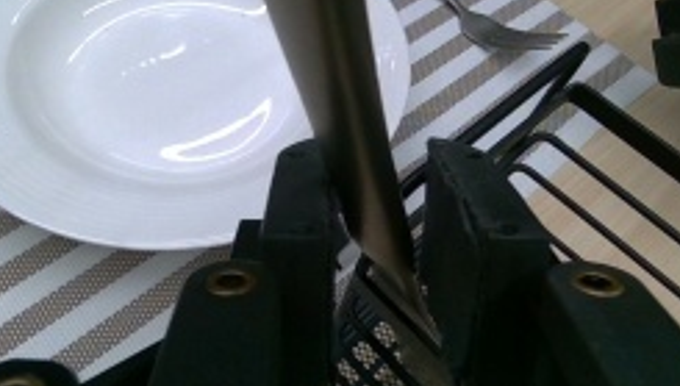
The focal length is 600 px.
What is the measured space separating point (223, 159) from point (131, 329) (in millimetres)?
82

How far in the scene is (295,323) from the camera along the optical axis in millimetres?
79

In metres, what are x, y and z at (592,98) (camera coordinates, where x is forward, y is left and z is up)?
(0.150, -0.063, 0.024)

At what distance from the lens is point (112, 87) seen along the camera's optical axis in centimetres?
28.5

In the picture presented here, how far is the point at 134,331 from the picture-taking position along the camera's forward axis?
23.4 centimetres

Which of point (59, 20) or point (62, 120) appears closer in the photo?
point (62, 120)

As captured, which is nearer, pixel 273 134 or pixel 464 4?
pixel 273 134

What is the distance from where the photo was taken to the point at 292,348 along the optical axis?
8.0cm

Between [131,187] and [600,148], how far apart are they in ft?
0.763

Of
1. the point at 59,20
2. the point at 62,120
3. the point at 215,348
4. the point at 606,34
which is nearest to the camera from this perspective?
the point at 215,348

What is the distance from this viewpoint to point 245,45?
309 millimetres

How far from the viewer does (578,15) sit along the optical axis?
370 millimetres

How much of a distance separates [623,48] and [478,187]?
0.320m

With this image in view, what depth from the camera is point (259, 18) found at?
1.049 ft

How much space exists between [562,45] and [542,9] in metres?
0.032

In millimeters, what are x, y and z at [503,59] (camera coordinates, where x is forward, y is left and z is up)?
(340, -93, 76)

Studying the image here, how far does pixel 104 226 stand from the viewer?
0.218m

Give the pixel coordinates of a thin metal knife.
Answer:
(326, 79)
